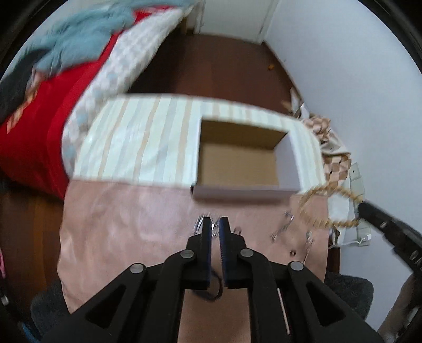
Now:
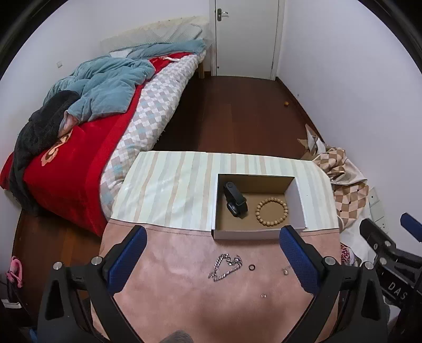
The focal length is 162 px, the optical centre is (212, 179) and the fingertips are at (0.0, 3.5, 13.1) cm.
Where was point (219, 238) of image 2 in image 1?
[199, 196]
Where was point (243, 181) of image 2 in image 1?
[229, 130]
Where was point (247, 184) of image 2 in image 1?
[232, 135]
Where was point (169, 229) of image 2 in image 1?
[138, 185]
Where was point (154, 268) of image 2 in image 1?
[122, 234]
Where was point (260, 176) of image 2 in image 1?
[249, 127]
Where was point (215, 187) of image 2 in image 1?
[196, 134]
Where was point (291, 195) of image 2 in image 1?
[282, 151]
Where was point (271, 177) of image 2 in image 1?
[261, 129]
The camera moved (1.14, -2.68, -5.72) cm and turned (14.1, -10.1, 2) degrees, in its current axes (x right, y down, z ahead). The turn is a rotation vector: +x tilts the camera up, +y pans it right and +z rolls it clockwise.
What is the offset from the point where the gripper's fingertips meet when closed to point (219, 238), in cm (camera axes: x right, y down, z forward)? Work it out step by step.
Same point in image 1: (199, 196)
Lens distortion: too large to triangulate
Estimated depth ≈ 31.0 cm
Right of the camera ≈ 1.5 cm
Down from the camera ≈ 11.9 cm
Offset = (right, down, depth) − fingertips = (1.5, 11.9, 31.0) − (0.0, 3.5, 13.1) = (1.5, 8.4, 17.9) cm
Between the fingers? no
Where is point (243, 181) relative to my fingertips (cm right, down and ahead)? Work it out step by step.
Same point in image 1: (229, 130)
Lens distortion: small
Without the rotation = (229, 130) rotated by (-14.1, 10.1, -2) degrees = (256, 169)
Shift in x = 256 − 243 = 13 px
Pixels from centre = 256 − 212 = 44 px
Depth = (focal length × move right − pixels from centre × move ahead) ÷ shift = (162 × 1.14 − 44 × (-5.72)) ÷ 13 = (184.68 − (-251.68)) ÷ 13 = 436.36 ÷ 13 = 33.6 cm
Right of the camera = (x − centre x) × depth ÷ focal length = (243 − 212) × 33.6 ÷ 162 = 6.4 cm
Down from the camera = (y − centre y) × depth ÷ focal length = (181 − 179) × 33.6 ÷ 162 = 0.4 cm
Offset = (right, down, depth) − fingertips = (6.4, 0.4, 33.6) − (0.0, 3.5, 13.1) = (6.4, -3.1, 20.5) cm
Between the fingers? no
